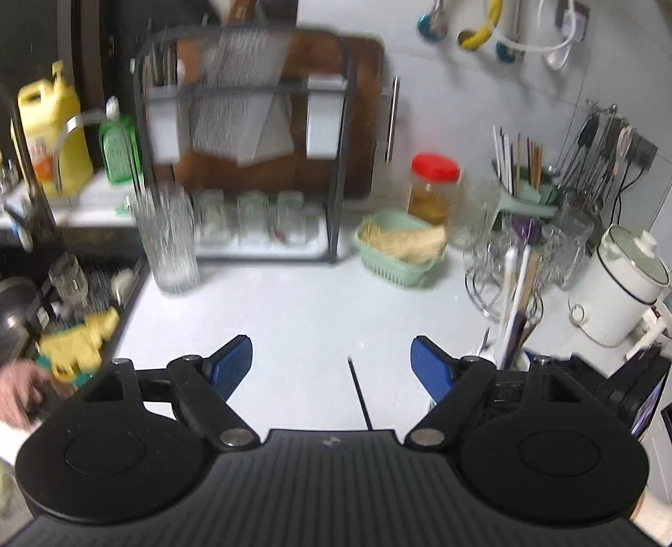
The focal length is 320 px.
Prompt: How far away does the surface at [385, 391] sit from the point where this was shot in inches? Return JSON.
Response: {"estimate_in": 15.4}

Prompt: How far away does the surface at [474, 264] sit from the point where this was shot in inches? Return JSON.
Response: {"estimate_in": 23.5}

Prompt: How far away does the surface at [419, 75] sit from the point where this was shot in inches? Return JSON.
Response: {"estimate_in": 19.2}

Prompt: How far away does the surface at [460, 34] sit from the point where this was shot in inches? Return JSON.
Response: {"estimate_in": 16.9}

